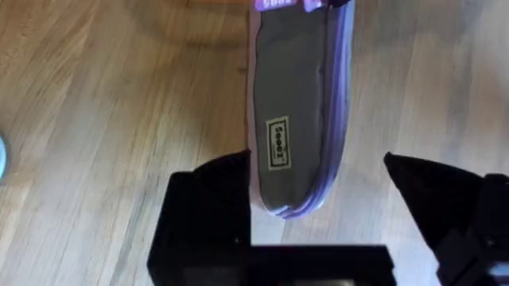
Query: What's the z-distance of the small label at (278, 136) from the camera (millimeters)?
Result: 217 mm.
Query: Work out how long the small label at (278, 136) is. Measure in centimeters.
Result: 3.8 cm.
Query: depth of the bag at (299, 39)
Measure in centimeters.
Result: 20.3 cm.
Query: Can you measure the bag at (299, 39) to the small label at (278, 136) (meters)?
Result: 0.070 m.
